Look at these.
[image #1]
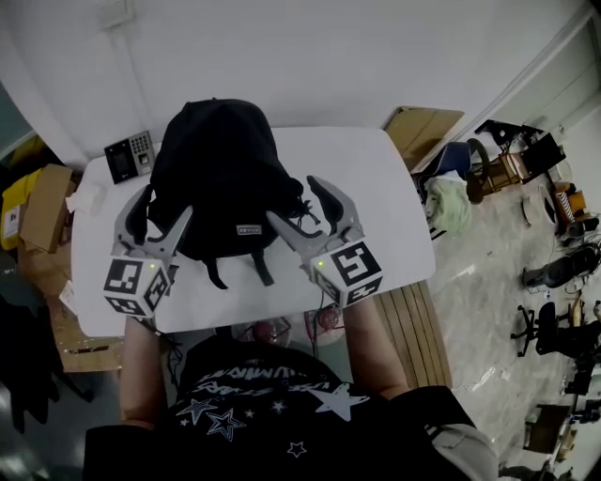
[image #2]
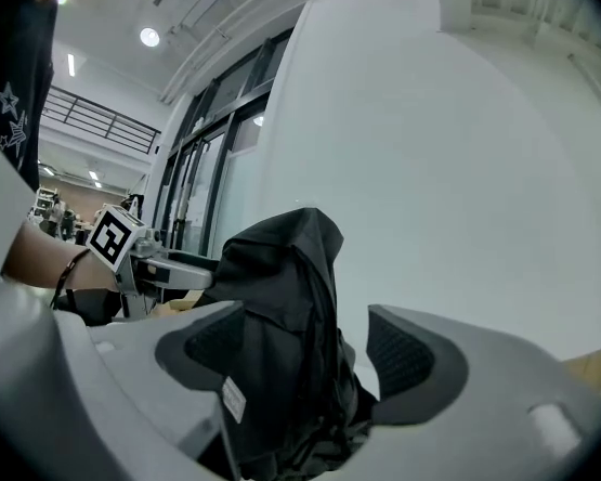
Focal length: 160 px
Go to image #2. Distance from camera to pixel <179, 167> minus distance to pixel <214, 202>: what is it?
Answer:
around 79.8 centimeters
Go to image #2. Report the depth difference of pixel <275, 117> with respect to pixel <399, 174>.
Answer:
around 31.2 centimeters
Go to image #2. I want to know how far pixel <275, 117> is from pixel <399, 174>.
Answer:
around 77.8 centimeters
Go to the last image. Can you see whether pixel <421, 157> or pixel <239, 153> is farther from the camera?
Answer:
pixel <239, 153>
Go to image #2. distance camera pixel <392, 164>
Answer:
around 52.1 centimeters
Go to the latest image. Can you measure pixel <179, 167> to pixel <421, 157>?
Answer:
around 334.2 centimeters
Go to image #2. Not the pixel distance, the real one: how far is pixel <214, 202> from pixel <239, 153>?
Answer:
around 57.6 centimeters
